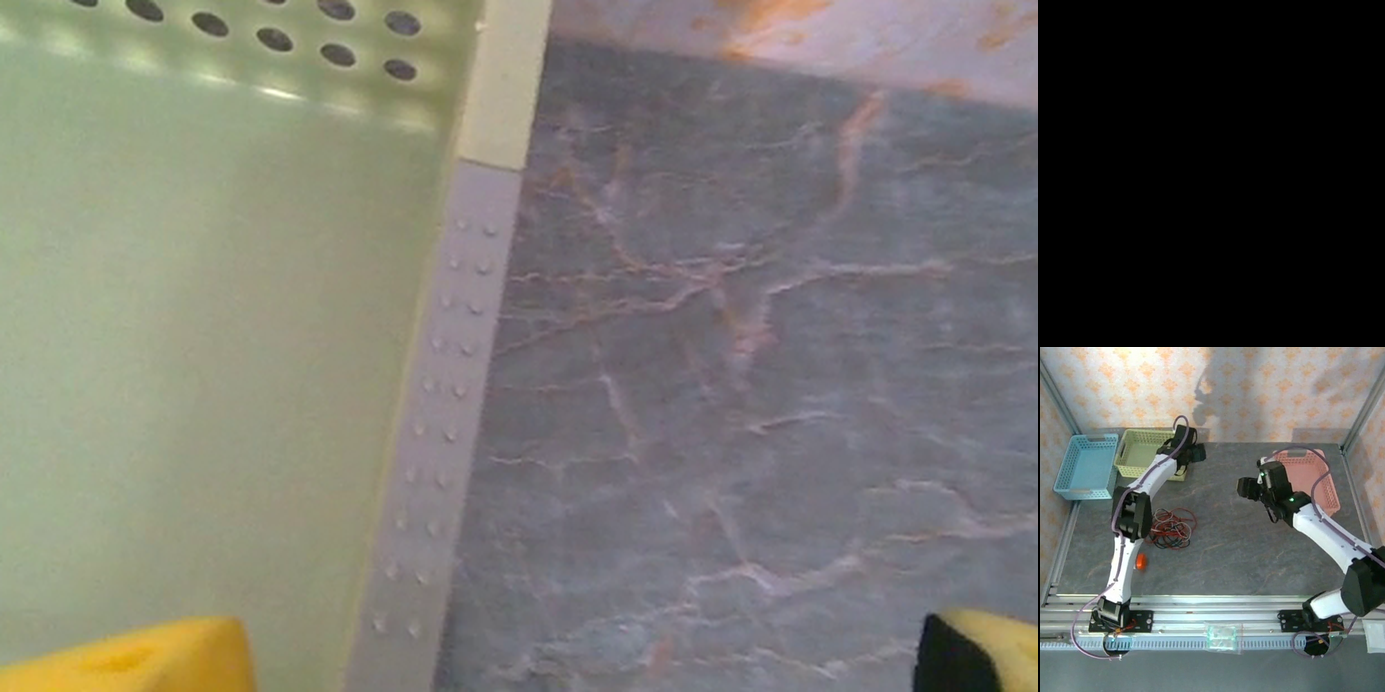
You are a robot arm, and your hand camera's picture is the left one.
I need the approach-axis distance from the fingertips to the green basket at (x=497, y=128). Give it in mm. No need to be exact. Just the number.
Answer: 69
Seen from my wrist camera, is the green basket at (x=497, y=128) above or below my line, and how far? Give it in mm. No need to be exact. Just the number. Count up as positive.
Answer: 40
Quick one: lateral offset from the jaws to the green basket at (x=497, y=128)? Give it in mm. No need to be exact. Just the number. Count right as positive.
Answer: -13
